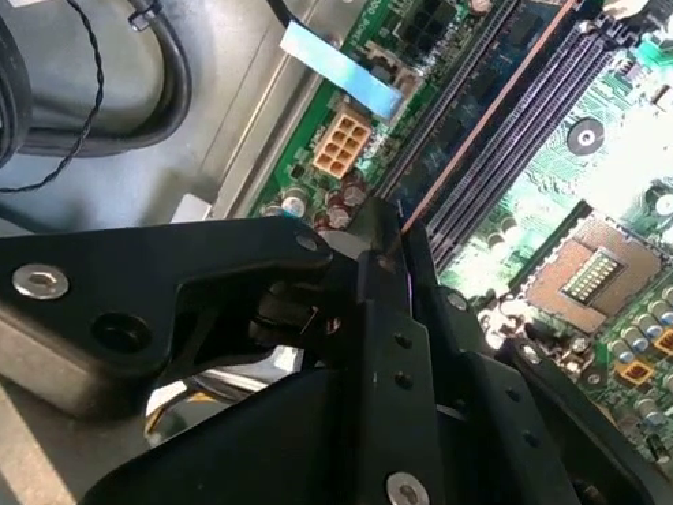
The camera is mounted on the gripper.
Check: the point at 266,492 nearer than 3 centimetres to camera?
No
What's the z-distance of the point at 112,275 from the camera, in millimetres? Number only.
78
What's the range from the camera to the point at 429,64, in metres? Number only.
0.154
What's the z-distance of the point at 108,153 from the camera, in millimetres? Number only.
180
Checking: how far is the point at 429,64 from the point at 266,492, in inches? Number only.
5.0
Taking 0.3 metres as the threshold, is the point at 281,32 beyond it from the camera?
No
